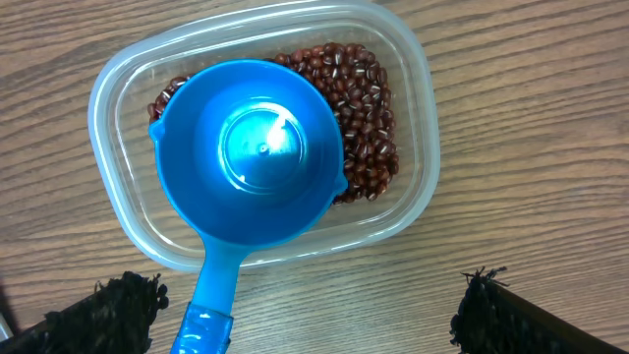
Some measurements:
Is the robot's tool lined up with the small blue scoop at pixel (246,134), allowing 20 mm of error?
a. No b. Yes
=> a
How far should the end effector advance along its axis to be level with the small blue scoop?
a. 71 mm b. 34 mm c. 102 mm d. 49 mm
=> c
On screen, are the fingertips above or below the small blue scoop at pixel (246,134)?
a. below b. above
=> a
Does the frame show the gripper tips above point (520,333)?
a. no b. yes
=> b
